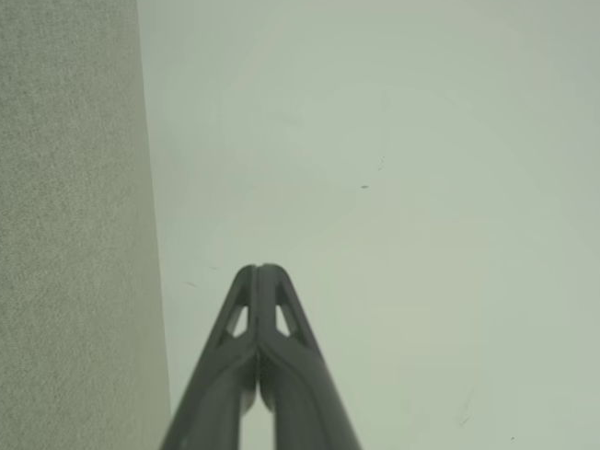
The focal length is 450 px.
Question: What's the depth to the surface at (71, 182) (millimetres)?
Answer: 209 millimetres

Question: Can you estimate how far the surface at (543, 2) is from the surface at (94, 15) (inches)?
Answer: 18.8 inches

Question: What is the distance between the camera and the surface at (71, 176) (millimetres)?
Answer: 208 millimetres

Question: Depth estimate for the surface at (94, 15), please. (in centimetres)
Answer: 22.0 centimetres

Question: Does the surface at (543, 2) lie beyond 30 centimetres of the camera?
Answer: yes

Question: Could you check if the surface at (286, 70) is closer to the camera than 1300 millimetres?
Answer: yes

